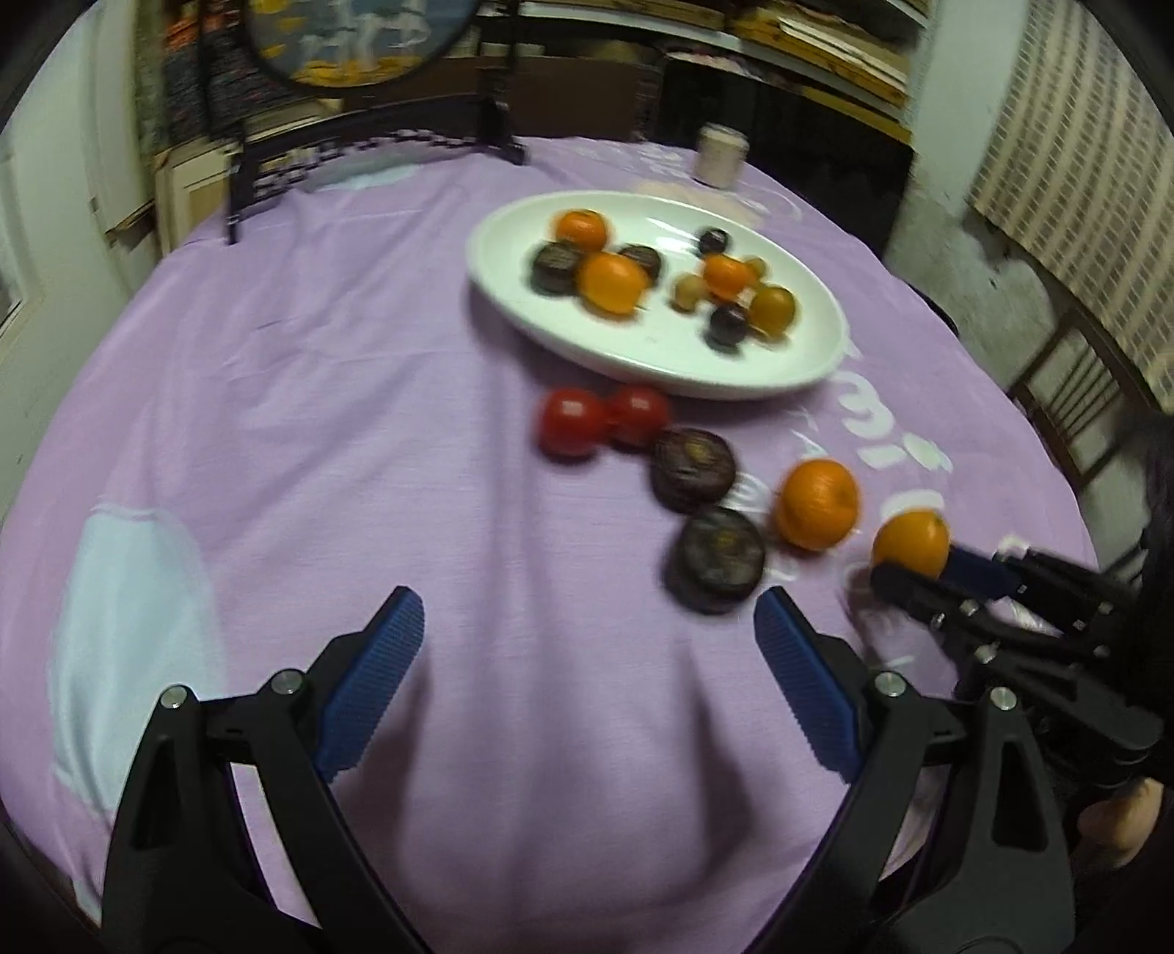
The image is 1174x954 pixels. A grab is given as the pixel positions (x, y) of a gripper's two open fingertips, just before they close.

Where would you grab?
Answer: [[655, 515], [771, 611]]

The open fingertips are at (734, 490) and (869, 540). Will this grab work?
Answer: No

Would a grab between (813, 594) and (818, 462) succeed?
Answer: Yes

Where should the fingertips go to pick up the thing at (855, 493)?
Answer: [[780, 475], [819, 569]]

